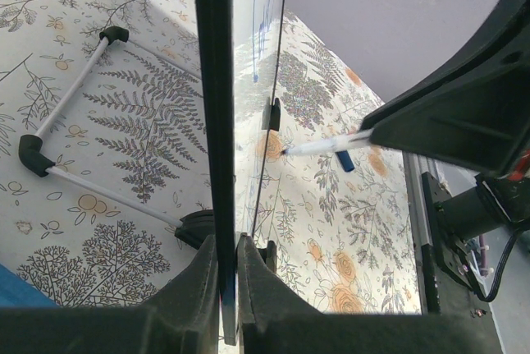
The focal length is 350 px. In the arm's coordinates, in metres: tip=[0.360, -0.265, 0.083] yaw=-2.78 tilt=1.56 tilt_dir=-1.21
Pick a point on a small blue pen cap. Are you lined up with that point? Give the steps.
Small blue pen cap: pixel (347, 168)
Where the gripper would land if lowered straight down: (153, 304)
Gap right in the picture ≈ 0.215 m
Gap up in the picture ≈ 0.219 m
Picture right, in the arm's axes = (cos(yaw), sin(yaw)) = (cos(-2.78), sin(-2.78)) = (-0.935, -0.354)
Picture up, in the arm's axes = (-sin(yaw), cos(yaw)) = (0.354, -0.935)
Move = gap right * picture right + gap up * picture up = 0.215 * (-0.935, -0.354) + 0.219 * (0.354, -0.935) = (-0.123, -0.281) m
Target = tip + move = (0.360, -0.265) + (-0.123, -0.281) = (0.237, -0.546) m
Length of the move = sqrt((-0.123)^2 + (-0.281)^2) = 0.307 m
Lined up (within 0.02 m)? 0.307 >= 0.02, so no
